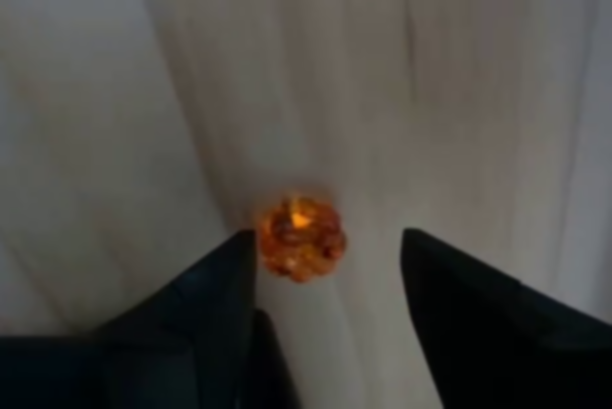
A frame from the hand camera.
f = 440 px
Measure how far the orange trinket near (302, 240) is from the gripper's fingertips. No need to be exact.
7 millimetres.
